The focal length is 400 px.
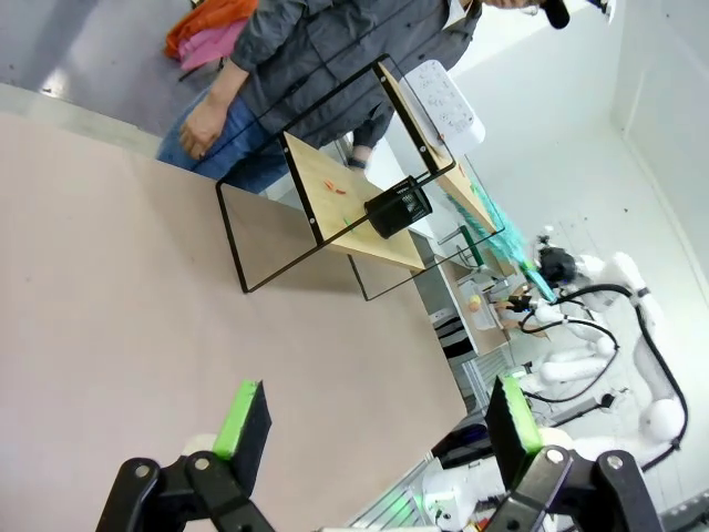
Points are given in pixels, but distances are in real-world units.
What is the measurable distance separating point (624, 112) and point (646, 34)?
0.800 m

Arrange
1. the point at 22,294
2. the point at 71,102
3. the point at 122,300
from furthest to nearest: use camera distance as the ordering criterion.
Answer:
the point at 71,102 > the point at 122,300 > the point at 22,294

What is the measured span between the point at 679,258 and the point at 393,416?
8.184 feet

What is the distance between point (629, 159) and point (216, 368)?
3.071m

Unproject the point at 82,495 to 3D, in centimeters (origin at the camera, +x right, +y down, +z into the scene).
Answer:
(-25.7, 19.2, 26.8)

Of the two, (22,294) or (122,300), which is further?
(122,300)

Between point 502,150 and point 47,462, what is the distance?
9.225ft

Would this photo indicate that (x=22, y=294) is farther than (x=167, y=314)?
No

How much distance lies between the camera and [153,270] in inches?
19.08

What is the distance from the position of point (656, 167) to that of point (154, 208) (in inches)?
117.14

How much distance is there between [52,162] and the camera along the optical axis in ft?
1.297

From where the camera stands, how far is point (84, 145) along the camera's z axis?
45.4cm

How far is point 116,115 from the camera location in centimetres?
129.0

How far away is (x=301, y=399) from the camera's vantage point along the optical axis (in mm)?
624

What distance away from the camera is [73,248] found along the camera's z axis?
38.6 cm

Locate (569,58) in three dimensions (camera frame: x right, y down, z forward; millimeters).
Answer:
(1214, -1338, 1861)

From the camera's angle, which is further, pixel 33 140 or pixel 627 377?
pixel 627 377

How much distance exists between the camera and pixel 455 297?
1.958 meters

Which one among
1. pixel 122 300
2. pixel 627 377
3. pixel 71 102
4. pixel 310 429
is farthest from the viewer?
pixel 627 377

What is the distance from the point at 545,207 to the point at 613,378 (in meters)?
1.328

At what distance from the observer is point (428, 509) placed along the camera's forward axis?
0.900 meters

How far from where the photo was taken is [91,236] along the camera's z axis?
1.364ft

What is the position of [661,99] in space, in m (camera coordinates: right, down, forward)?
(1.801, -1.129, 1.740)
